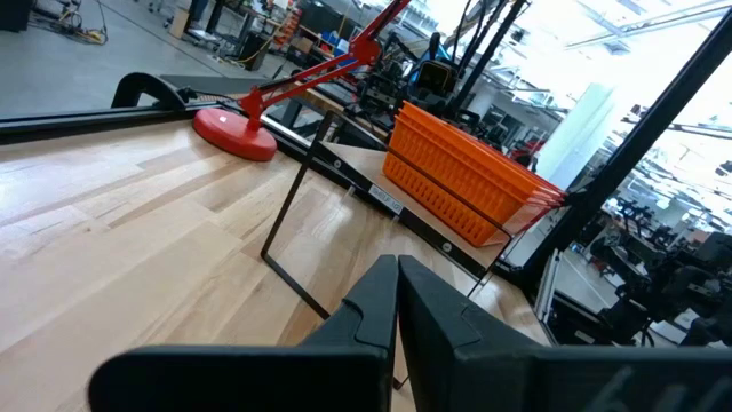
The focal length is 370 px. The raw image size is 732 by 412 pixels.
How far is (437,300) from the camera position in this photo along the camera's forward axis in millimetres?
75

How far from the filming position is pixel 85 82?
2.635 metres

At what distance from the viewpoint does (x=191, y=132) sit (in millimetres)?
612

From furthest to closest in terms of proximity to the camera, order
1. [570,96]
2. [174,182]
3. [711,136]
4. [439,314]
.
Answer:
[570,96] > [711,136] > [174,182] > [439,314]

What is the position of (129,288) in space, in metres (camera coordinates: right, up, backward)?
(-0.189, -0.064, -0.292)

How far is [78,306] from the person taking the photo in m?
0.258

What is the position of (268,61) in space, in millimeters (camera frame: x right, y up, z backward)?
(-1571, 2317, -5794)

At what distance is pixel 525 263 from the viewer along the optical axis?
79.5 cm

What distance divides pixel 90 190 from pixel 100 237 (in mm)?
74

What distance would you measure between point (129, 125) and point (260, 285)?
0.326 m

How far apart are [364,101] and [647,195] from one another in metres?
4.089

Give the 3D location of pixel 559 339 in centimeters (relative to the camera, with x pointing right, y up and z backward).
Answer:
(42.2, -28.7, -80.9)

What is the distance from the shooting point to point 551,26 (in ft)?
15.898

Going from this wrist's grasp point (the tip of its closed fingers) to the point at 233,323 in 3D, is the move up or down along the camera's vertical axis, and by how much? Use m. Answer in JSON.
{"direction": "down", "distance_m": 0.079}

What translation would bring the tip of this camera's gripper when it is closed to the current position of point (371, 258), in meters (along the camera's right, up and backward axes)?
(-0.006, -0.054, -0.446)

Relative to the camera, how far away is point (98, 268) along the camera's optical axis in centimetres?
29.4

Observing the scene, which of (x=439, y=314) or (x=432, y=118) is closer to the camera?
(x=439, y=314)

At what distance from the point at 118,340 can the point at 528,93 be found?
5481mm

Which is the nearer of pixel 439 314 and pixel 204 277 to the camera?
pixel 439 314

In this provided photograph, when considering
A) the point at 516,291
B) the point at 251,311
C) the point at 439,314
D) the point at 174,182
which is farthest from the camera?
the point at 516,291

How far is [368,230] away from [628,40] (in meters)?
5.344

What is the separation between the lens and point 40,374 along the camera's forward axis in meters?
0.212

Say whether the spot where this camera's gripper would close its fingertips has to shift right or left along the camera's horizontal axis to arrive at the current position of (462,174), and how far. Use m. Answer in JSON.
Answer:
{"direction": "right", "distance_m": 0.074}

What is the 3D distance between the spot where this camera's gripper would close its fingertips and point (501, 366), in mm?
64

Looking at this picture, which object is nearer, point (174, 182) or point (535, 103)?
point (174, 182)

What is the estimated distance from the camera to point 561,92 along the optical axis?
4937 mm

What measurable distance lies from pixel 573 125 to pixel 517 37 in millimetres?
1472
